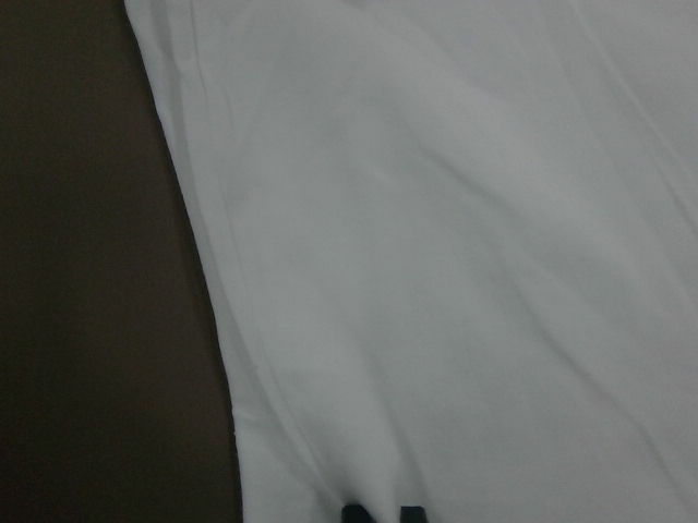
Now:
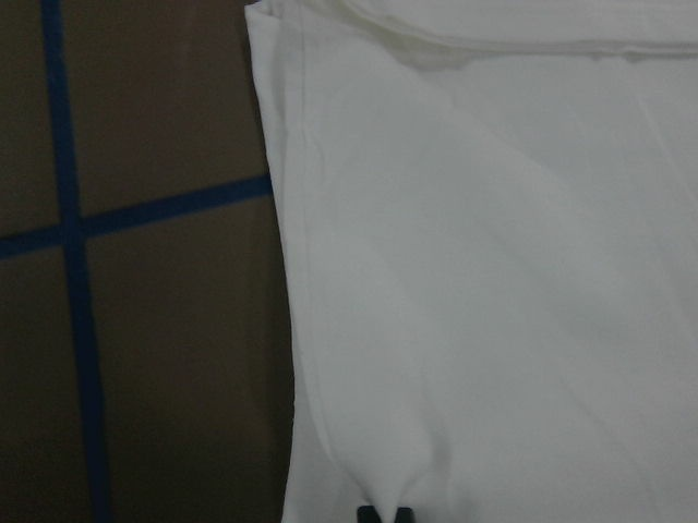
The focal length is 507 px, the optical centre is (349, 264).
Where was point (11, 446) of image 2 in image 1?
out of view
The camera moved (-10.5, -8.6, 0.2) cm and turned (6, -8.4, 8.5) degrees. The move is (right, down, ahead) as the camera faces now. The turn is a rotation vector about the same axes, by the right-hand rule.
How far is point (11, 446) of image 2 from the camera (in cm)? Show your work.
Same point in image 1: out of view, so can't triangulate
Estimated depth ≈ 21.6 cm
